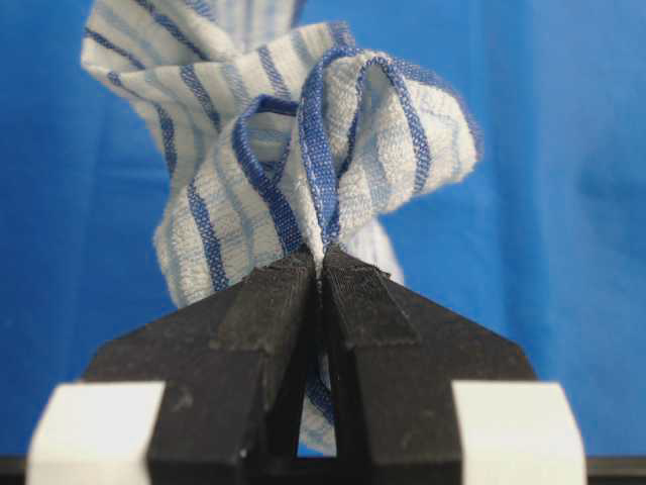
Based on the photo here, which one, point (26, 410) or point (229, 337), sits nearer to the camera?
point (229, 337)

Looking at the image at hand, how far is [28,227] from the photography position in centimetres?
43.0

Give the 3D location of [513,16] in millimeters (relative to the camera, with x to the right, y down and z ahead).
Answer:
(150, -165, 477)

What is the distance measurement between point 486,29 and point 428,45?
0.148 feet

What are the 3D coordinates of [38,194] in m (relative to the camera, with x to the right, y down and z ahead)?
(-0.187, -0.030, 0.438)

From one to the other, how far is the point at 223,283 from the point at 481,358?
0.093 m

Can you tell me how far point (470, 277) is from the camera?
0.413m

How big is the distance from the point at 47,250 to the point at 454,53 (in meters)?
0.317

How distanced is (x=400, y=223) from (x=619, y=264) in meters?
0.143

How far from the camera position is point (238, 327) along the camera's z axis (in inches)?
3.99

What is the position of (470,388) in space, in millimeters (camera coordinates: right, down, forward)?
(20, 19, 82)

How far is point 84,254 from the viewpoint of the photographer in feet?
1.384

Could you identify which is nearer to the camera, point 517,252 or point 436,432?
point 436,432

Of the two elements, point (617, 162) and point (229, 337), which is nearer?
point (229, 337)

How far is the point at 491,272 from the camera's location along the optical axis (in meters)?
0.414

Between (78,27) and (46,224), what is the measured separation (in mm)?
160

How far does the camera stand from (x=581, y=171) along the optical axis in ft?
1.426

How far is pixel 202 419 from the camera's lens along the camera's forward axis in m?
0.077

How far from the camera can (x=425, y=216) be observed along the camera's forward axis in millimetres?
427

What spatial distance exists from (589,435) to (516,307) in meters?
0.086

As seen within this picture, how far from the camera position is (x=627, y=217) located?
0.423 metres
